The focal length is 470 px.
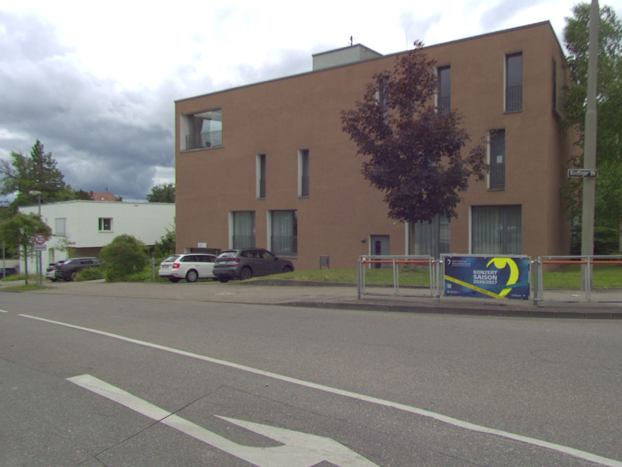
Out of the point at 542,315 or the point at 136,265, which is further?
the point at 136,265

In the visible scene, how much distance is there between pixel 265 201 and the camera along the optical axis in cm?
2748

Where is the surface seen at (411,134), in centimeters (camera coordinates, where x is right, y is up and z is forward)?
(330, 316, 1528)

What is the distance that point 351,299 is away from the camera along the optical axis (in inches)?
473

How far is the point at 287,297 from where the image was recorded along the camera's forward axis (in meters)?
14.2

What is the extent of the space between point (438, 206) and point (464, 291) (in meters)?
5.80

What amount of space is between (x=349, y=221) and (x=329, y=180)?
241cm

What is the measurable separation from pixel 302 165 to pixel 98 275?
18.8 metres

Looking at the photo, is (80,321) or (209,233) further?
(209,233)

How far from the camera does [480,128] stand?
2014cm

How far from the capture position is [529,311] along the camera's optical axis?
9.18 m

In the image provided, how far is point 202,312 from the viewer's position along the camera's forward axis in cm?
1216

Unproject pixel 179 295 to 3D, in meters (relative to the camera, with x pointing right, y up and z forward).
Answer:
(-4.92, -2.27, 18.10)

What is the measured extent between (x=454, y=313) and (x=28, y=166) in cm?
8316

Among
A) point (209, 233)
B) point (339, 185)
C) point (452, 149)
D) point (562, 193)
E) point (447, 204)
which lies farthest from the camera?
point (209, 233)

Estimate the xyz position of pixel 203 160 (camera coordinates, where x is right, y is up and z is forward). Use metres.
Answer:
(-6.78, 4.50, 30.49)

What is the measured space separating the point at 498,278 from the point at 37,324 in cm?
1031

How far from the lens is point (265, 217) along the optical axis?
27.5 meters

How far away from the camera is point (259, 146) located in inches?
1092

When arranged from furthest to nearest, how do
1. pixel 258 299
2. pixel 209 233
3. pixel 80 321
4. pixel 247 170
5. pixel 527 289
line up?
1. pixel 209 233
2. pixel 247 170
3. pixel 258 299
4. pixel 80 321
5. pixel 527 289

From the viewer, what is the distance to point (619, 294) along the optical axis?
1122 cm

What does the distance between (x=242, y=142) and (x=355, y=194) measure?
8.58 metres
